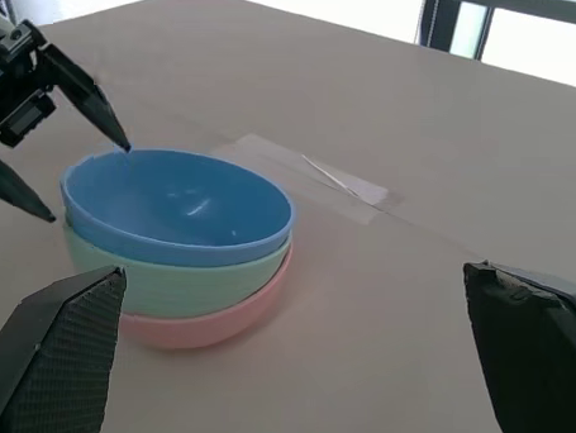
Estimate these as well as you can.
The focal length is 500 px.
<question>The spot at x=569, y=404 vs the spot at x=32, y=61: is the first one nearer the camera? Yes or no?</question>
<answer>Yes</answer>
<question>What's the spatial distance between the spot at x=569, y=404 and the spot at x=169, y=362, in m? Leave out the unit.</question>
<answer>0.259</answer>
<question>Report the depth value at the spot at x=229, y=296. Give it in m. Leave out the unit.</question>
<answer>0.267</answer>
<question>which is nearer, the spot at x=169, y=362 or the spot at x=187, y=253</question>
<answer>spot at x=187, y=253</answer>
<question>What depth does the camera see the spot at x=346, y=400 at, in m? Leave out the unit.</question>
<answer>0.285</answer>
